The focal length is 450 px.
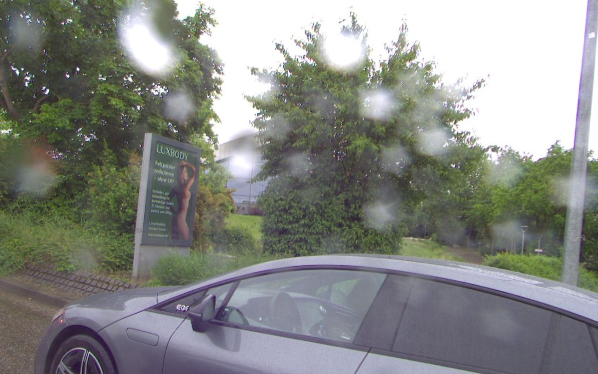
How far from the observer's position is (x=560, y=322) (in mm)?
1928

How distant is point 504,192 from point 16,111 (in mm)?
41426

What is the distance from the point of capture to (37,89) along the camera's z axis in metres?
11.6

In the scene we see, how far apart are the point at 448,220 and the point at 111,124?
74027 millimetres

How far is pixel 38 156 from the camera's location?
35.2 feet

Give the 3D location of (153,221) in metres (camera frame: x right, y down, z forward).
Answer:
(-2.67, 0.60, 8.12)

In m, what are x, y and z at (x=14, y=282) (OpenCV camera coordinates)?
(-5.09, 1.63, 7.60)

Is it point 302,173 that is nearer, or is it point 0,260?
point 302,173

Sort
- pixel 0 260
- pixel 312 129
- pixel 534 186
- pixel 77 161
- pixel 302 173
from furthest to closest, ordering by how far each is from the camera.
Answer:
pixel 534 186
pixel 77 161
pixel 0 260
pixel 302 173
pixel 312 129

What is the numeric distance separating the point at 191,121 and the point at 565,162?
35737 mm

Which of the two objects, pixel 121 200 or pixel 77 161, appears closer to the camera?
pixel 121 200

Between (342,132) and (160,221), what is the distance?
3.70 meters

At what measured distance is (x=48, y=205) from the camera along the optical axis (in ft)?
33.3

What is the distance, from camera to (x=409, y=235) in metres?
8.50

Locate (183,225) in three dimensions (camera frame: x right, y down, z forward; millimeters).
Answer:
(-2299, 727, 8850)

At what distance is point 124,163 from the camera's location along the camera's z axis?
1129 cm

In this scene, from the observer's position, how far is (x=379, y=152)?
6.78 metres

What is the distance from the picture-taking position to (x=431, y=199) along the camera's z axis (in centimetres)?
782

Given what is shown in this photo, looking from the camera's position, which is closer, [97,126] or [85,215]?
[85,215]

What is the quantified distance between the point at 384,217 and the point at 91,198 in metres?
6.82

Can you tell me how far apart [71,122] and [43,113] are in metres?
0.73

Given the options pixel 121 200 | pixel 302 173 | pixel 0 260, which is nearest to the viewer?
pixel 302 173

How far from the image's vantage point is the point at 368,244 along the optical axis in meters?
7.48
